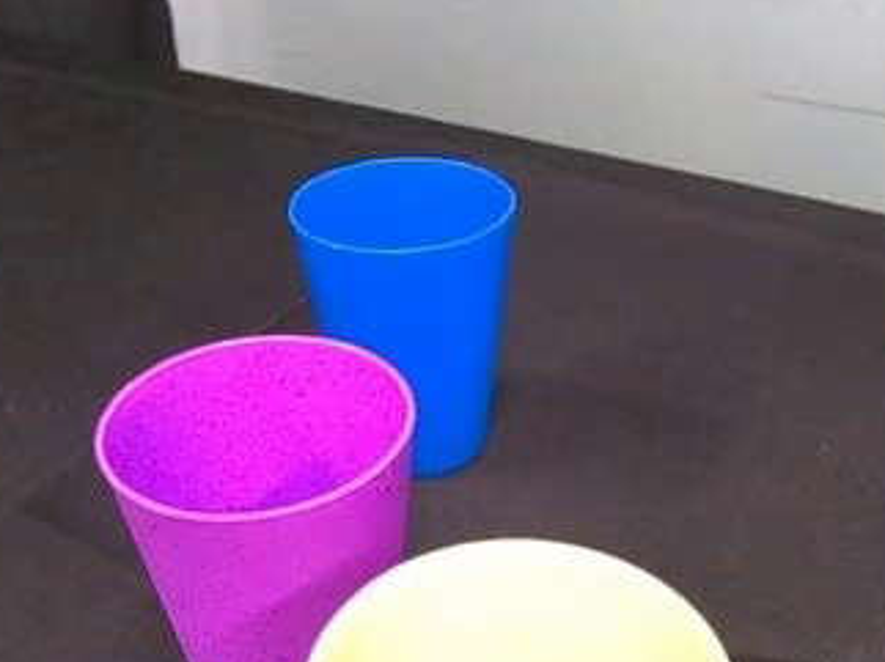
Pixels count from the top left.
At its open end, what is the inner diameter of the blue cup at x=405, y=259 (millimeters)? 60 millimeters.
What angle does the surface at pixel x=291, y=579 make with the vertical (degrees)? 8°.
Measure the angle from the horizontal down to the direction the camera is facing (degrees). 31°.
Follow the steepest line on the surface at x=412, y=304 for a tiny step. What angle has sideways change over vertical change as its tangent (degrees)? 7°.
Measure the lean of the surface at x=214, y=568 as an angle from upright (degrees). 8°.
